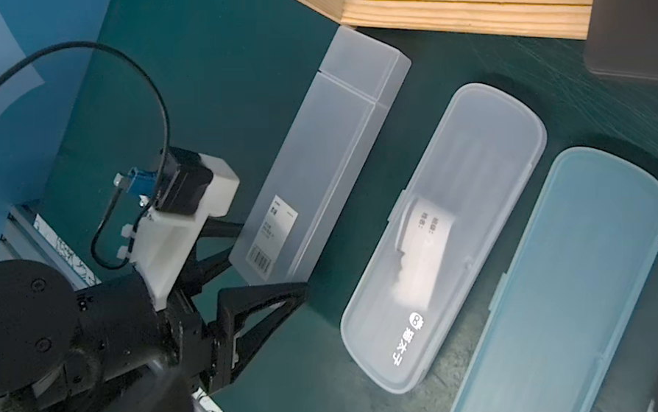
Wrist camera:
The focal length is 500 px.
(1) What's the camera depth reading for the surface at [623, 297]? Tell me briefly.
Solution: 286 mm or so.
(2) What's the depth of the surface at [316, 165] in this frame? Tell me briefly.
Solution: The camera is 426 mm from the surface at [316, 165].
(3) For the surface at [389, 176] and the surface at [487, 259], whose distance to the camera is larger? Tell me briefly.
Solution: That would be the surface at [389, 176].
(4) I want to know how far the surface at [464, 401] is from the camera. Tell me briefly.
Solution: That's 344 mm.
(5) depth check: the surface at [363, 77] beyond the surface at [54, 239]?
Solution: No
(6) How far from the surface at [54, 239] is the surface at [464, 401]? Tell me briefly.
Solution: Roughly 563 mm.
